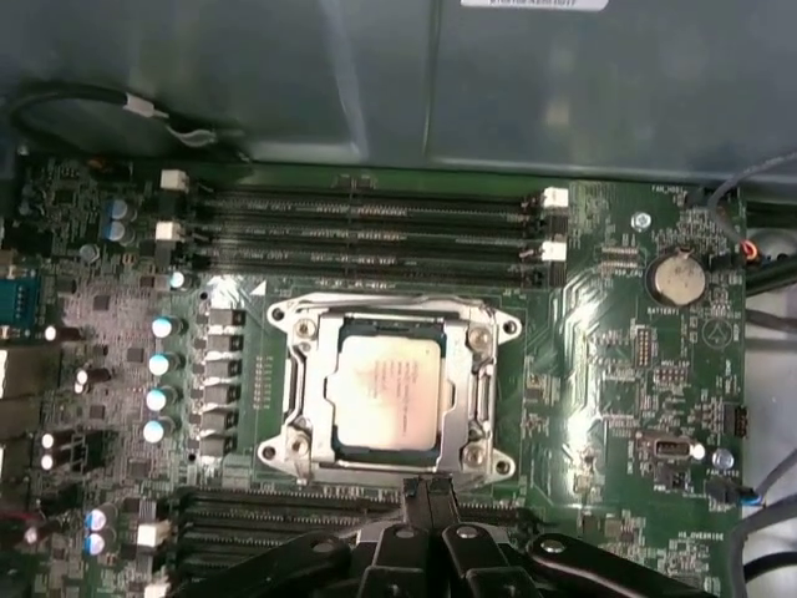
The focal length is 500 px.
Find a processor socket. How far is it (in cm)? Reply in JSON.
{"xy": [389, 399], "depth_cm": 19.1}
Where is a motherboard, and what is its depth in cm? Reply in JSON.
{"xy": [244, 345], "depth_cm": 20.2}
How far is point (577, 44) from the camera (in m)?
0.12
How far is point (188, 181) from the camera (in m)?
0.19
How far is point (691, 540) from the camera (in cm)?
19.5
